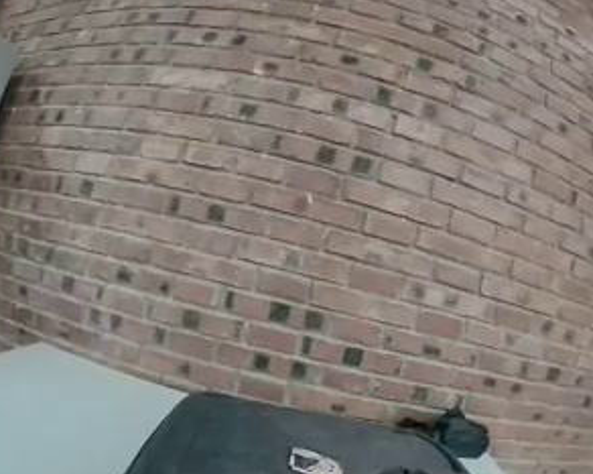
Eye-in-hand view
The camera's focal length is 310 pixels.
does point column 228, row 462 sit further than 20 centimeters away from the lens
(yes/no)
Yes

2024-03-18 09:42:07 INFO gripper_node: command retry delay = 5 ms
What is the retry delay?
5 ms

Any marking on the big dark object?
Yes, it has a small pale pinkish-white outlined logo on it.

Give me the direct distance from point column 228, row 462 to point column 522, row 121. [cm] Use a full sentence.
From point column 228, row 462 to point column 522, row 121 it is 90.2 centimeters.

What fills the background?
Reddish-brown brickwork with scattered dark patches fills the background.

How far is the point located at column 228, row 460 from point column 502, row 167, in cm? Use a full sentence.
Taking depth into account, the point located at column 228, row 460 and point column 502, row 167 are 77.5 centimeters apart.

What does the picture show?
A tilted, slightly curved view of a brick wall or brick paving, with a dark object bearing a pale logo at the bottom, a small black item beside it and pale surfaces at the edges.

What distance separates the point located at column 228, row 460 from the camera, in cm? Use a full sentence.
The distance between the lens and the point located at column 228, row 460 is 28.9 centimeters.

